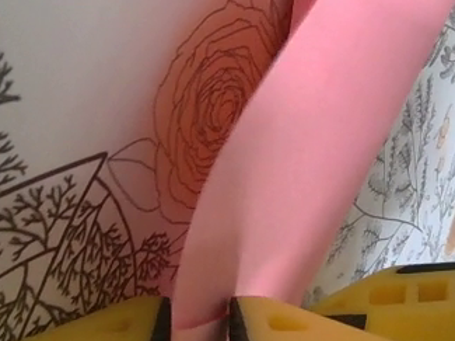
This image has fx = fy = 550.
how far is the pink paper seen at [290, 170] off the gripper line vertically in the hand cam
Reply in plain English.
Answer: Roughly 1.7 centimetres up.
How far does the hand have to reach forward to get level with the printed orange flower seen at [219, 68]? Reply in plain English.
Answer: That'd be 2.0 centimetres.
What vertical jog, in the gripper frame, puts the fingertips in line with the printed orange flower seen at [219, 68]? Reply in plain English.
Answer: 3.8 centimetres up.
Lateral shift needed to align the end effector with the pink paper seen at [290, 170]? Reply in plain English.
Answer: It's 1.7 centimetres to the right.
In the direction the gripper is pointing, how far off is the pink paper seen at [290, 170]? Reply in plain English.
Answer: 2.1 centimetres or so.
